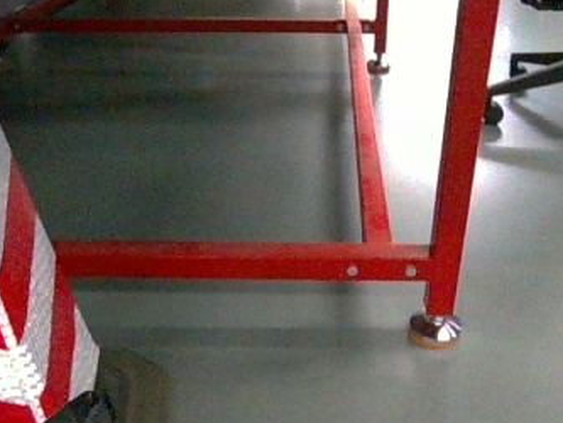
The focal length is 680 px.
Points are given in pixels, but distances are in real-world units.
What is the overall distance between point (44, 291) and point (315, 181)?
2.793ft

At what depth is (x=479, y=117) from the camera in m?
0.819

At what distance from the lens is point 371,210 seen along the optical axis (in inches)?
42.04

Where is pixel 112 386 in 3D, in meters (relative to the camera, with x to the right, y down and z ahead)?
(-0.220, 0.229, 0.880)

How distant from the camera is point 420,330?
993 millimetres

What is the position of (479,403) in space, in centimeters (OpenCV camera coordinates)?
(26.4, 25.8, 87.8)

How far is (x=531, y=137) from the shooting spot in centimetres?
169.5

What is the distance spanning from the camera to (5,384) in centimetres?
63.4

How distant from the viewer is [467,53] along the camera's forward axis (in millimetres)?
776

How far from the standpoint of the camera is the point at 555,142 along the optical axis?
165.9 centimetres

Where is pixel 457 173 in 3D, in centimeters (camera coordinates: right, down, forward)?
(22.3, -4.8, 85.4)

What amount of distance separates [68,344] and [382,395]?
1.362 ft

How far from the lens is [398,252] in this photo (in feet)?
3.082

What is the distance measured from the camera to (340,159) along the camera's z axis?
1.582 metres
